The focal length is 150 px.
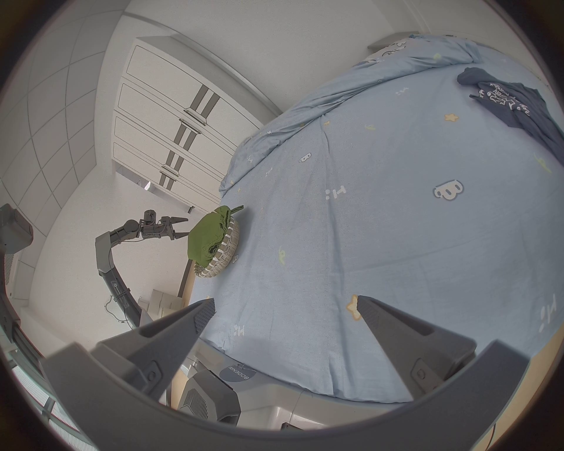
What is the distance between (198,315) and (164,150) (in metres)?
1.937

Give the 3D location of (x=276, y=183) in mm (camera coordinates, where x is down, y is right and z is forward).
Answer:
(-162, -20, 570)

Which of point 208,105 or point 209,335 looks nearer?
point 209,335

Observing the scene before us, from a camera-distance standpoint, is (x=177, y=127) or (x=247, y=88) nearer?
(x=177, y=127)

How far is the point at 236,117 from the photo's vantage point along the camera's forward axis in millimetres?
1088

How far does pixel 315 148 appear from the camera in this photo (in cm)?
49.1

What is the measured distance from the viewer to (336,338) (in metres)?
0.195

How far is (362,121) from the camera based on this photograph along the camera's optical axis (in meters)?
0.377

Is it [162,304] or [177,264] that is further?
[177,264]

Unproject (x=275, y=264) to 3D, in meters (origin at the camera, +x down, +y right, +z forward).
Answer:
(0.095, -0.017, 0.373)

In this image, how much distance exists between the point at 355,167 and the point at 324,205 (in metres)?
0.119

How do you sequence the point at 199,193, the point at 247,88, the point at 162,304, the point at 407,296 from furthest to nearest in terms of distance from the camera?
the point at 162,304, the point at 199,193, the point at 247,88, the point at 407,296

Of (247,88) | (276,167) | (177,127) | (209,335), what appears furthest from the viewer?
(247,88)

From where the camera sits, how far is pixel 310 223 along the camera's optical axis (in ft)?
1.161

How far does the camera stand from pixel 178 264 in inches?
108.80

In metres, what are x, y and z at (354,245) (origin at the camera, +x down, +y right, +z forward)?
(0.033, 0.128, 0.250)

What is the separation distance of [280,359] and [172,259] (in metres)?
3.350

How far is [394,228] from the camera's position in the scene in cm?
21.1

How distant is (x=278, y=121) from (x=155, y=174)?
5.822ft

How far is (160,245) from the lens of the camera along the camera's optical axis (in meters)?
2.566

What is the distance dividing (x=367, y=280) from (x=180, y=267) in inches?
137.54

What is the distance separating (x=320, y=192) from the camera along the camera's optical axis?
37.6 centimetres

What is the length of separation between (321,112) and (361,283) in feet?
2.331
